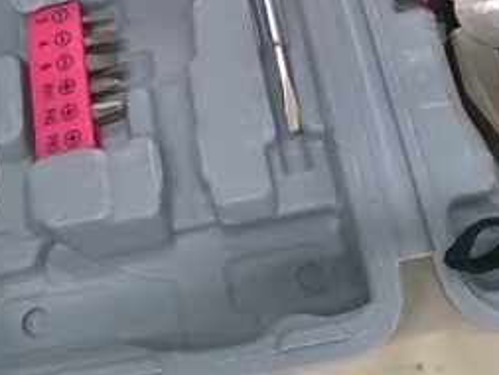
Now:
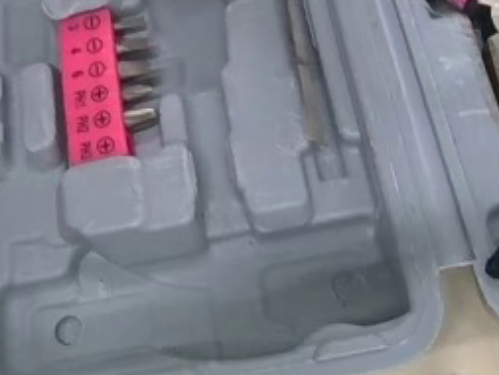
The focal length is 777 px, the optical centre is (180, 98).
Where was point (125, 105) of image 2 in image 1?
[92, 98]
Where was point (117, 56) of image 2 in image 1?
[85, 49]
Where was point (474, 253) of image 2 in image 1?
[433, 244]
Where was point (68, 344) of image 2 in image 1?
[35, 335]
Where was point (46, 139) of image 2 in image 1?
[13, 131]
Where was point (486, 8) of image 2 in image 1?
[449, 3]
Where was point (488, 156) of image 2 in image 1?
[449, 149]
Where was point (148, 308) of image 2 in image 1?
[115, 300]
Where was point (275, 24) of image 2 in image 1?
[242, 18]
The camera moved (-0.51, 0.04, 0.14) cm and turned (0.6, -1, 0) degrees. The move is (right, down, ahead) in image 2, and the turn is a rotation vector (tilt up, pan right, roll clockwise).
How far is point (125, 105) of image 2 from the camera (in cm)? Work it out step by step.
In image 1: (92, 98)
Lens distortion: small
With the camera's turn undone = (92, 98) rotated by (-0.6, 1, 0) degrees = (106, 106)
Disparity in x = 106 - 125 = -19 px
Pixels from centre = 106 - 180 = -74 px
Depth = (focal length * move right - pixels from centre * move ahead) / disparity = (777 * (-0.51) - (-74) * 0.14) / (-19) = (-396.27 - (-10.36)) / (-19) = -385.91 / (-19) = 20.3 cm
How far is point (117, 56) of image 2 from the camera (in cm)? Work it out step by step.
In image 1: (85, 49)
Lens distortion: small
With the camera's turn undone = (85, 49) rotated by (-0.6, 1, 0) degrees = (99, 57)
Disparity in x = 99 - 117 = -18 px
Pixels from centre = 99 - 180 = -81 px
Depth = (focal length * move right - pixels from centre * move ahead) / disparity = (777 * (-0.51) - (-81) * 0.14) / (-18) = (-396.27 - (-11.34)) / (-18) = -384.93 / (-18) = 21.4 cm
